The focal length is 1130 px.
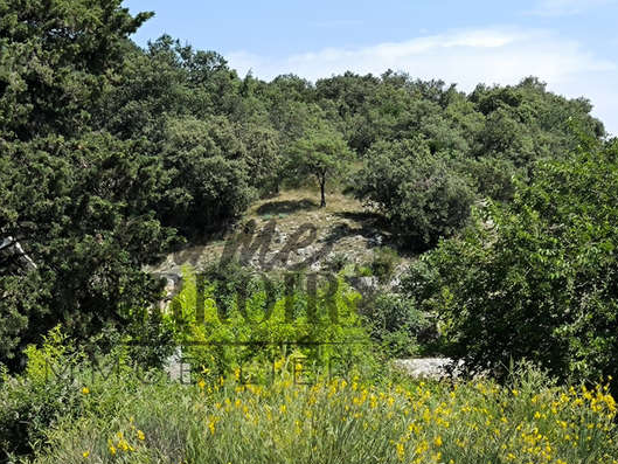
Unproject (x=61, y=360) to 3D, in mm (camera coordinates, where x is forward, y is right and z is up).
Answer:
(15449, -3436, -1785)

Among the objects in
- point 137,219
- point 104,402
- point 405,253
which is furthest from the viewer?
point 405,253

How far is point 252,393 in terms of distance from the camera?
9.12 metres

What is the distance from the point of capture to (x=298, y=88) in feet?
234

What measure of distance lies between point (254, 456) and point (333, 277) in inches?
1293

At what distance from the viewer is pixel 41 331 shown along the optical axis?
687 inches

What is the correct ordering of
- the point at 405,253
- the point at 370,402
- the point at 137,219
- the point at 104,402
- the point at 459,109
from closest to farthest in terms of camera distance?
the point at 370,402, the point at 104,402, the point at 137,219, the point at 405,253, the point at 459,109

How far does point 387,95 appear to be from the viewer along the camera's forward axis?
6816 cm

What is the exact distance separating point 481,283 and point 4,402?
941 cm

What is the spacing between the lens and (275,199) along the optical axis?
5267 cm

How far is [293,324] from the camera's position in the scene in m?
20.0

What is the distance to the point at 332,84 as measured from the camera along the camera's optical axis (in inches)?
2840

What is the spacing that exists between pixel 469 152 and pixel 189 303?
37028 millimetres

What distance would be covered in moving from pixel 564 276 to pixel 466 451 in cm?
1017

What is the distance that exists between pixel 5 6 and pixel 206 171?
30282 mm

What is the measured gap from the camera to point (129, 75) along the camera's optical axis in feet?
69.0

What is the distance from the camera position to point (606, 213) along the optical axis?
2047 cm

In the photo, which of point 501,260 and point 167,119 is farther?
point 167,119

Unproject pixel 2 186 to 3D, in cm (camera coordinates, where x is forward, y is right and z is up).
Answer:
(1708, -470, 71)

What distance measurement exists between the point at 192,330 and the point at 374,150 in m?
33.2

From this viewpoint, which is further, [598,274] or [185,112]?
[185,112]

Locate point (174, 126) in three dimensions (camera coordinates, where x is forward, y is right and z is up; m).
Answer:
(49.13, -5.85, 4.58)
